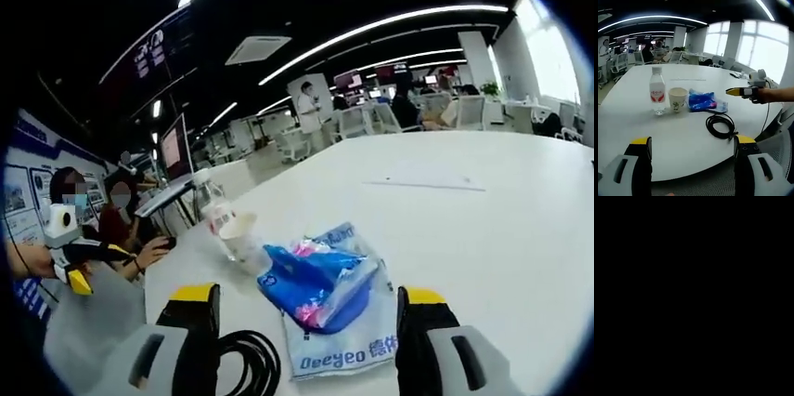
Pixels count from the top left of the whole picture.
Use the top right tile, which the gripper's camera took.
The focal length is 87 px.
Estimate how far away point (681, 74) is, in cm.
74.0
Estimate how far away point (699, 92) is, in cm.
50.4
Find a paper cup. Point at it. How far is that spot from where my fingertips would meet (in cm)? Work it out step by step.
Where the fingertips would meet: at (688, 134), depth ~ 12.4 cm
Paper cup: at (677, 99), depth ~ 30.0 cm
Ahead = object depth - fingertip depth = 30.0 - 12.4 = 17.6 cm
Right of the fingertips ~ -4.1 cm
Down from the fingertips ~ -5.6 cm
Total distance = sqrt(ahead**2 + right**2 + down**2) = sqrt(17.6**2 + (-4.1)**2 + (-5.6)**2) = 18.9 cm
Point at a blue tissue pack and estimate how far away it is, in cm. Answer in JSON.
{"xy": [703, 100], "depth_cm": 39.2}
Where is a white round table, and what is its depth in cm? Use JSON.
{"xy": [685, 143], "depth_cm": 23.7}
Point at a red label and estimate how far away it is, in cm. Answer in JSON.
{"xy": [658, 90], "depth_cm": 25.5}
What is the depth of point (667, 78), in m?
0.628
